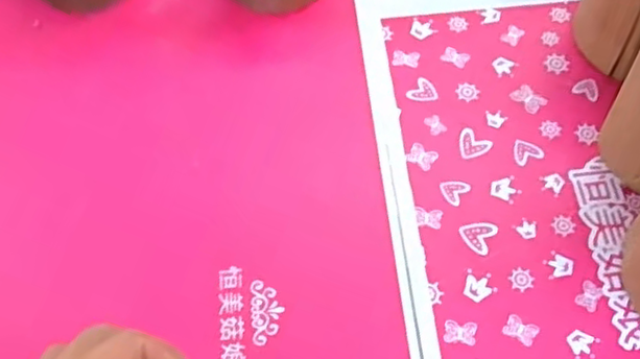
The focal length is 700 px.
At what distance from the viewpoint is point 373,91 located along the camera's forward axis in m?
0.47

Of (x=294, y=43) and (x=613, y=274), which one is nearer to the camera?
(x=613, y=274)

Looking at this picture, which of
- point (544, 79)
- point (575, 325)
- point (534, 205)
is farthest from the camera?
point (544, 79)

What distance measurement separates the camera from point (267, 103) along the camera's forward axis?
0.48 metres

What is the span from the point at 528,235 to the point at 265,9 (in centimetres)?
24.3

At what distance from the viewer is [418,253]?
40.9 centimetres

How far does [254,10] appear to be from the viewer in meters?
0.51

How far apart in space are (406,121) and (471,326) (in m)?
0.14

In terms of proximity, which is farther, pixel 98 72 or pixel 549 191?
pixel 98 72

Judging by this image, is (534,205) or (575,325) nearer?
(575,325)

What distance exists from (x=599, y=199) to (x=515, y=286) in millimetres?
82

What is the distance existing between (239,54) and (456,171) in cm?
17.8

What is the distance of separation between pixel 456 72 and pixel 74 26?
27.2 cm

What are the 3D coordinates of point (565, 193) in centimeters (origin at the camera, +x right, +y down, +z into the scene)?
(15.4, 0.9, 42.5)

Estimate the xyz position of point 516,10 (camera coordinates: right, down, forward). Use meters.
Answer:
(0.143, -0.122, 0.502)

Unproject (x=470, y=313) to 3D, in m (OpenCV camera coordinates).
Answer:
(0.086, 0.076, 0.388)

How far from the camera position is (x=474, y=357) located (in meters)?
0.38

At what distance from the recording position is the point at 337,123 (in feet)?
1.52

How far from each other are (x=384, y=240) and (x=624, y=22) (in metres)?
0.20

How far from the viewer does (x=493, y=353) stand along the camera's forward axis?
14.80 inches

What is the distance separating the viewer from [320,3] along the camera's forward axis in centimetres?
51.6

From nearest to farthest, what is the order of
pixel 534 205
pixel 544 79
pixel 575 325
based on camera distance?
pixel 575 325, pixel 534 205, pixel 544 79

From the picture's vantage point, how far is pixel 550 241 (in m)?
0.41
